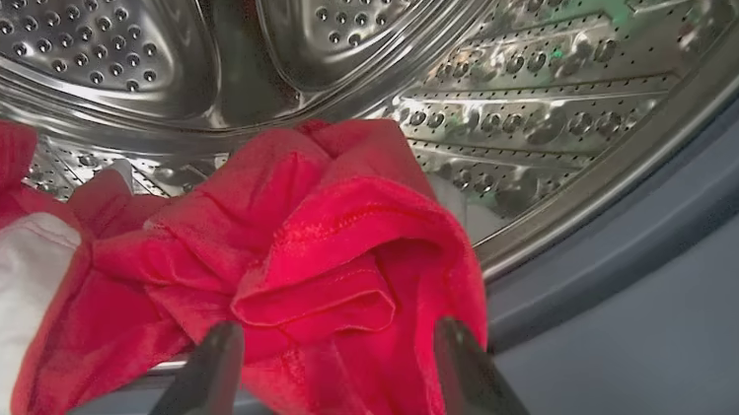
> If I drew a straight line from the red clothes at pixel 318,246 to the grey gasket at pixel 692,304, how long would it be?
~11.1 cm
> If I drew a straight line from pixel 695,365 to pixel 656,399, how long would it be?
~1.4 cm
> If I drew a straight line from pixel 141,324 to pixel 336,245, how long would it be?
~7.4 cm
